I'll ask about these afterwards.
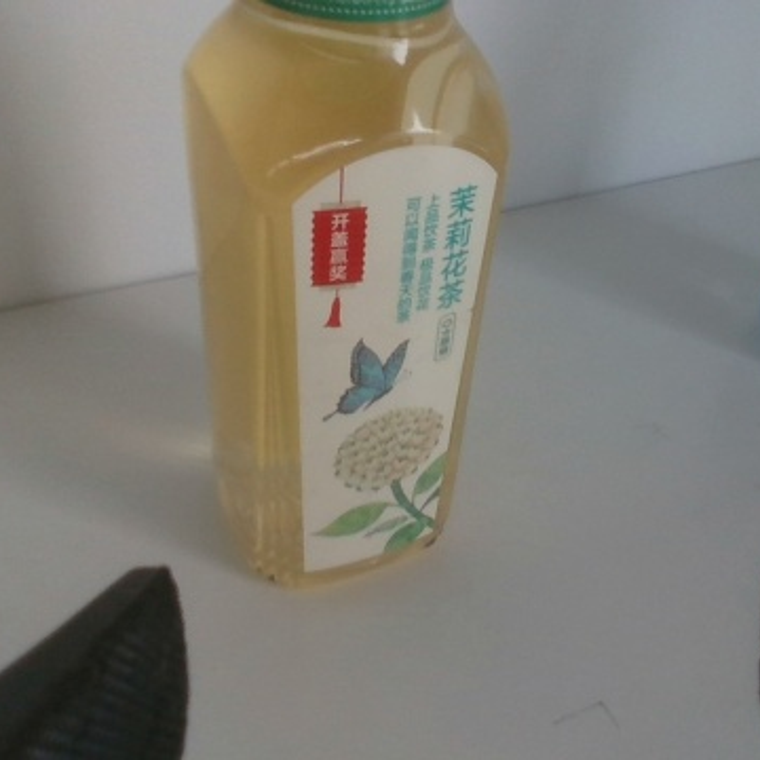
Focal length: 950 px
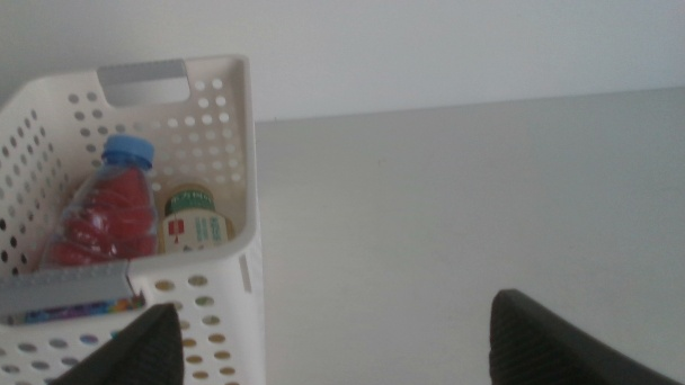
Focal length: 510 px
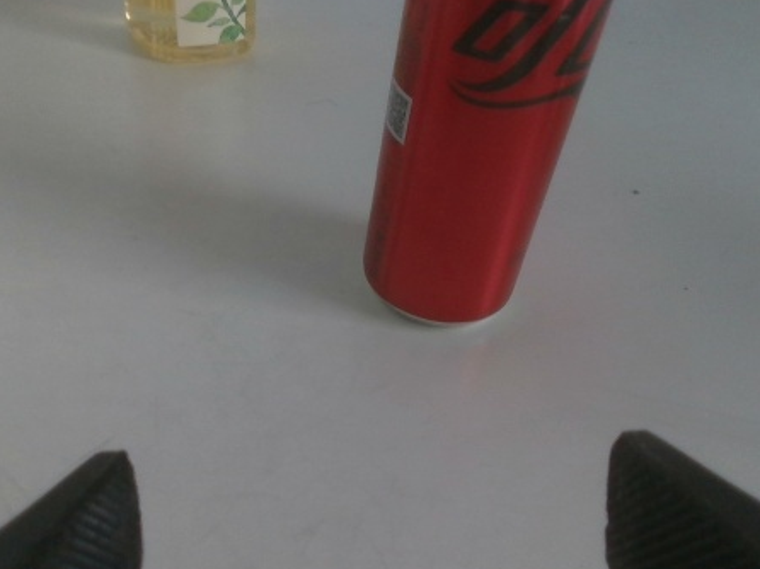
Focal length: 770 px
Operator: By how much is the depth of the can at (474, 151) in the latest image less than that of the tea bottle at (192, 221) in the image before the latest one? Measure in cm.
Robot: 15.4
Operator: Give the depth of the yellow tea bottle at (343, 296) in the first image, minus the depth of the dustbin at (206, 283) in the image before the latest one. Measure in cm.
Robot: -5.1
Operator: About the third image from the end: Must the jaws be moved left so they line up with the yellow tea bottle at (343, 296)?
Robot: Yes.
